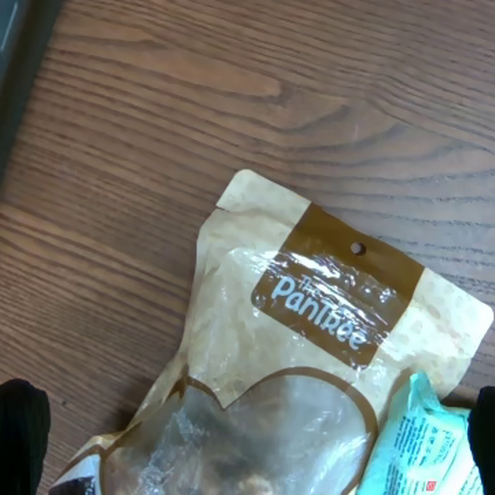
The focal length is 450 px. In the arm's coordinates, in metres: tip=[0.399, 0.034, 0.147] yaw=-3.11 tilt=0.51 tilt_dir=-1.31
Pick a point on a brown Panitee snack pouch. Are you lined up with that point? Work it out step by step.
Brown Panitee snack pouch: at (325, 316)
Where the gripper would land: (285, 327)
Offset right in the image ≈ 0.020 m
Offset up in the image ≈ 0.005 m
Image right, in the arm's axes = (cos(yaw), sin(yaw)) = (cos(-3.11), sin(-3.11)) = (-1.000, -0.032)
Image up, in the arm's axes = (-sin(yaw), cos(yaw)) = (0.032, -1.000)
Move = offset right × image right + offset up × image up = 0.020 × (-1.000, -0.032) + 0.005 × (0.032, -1.000) = (-0.020, -0.006) m
New position = tip + move = (0.399, 0.034) + (-0.020, -0.006) = (0.379, 0.028) m
Distance to move = √((-0.020)² + (-0.006)²) = 0.021 m
Lined up (within 0.02 m)? 0.021 ≥ 0.02, so no
